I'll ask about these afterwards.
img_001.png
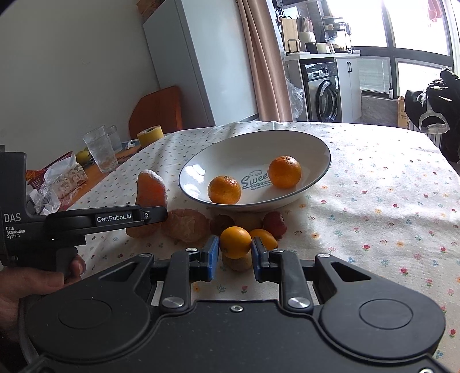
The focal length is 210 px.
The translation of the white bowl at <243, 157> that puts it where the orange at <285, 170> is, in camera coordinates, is 0.046 meters right, 0.031 meters down and 0.104 meters back.
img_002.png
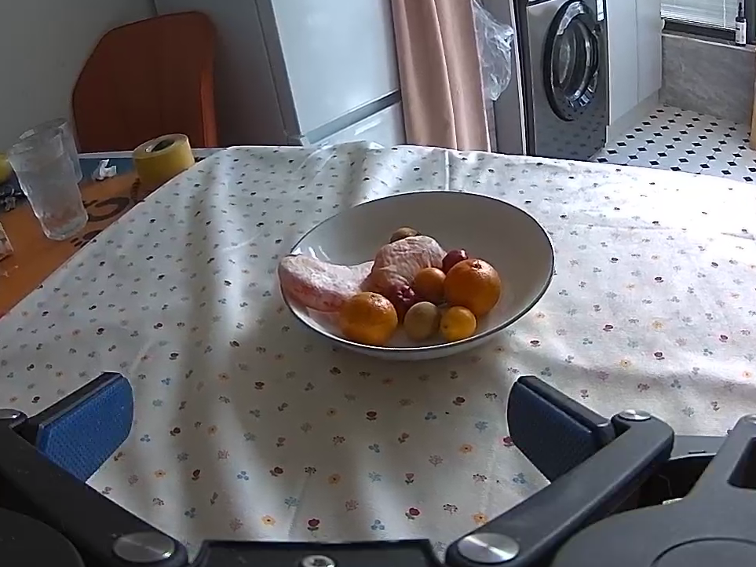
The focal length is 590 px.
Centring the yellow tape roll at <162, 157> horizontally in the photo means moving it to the right.
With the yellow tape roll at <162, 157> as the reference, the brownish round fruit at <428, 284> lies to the right in the picture.
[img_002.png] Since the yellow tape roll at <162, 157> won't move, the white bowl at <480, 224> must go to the left in the image to meet it.
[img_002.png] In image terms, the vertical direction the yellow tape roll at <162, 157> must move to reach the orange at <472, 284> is down.
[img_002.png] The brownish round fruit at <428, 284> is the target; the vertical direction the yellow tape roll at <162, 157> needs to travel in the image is down.
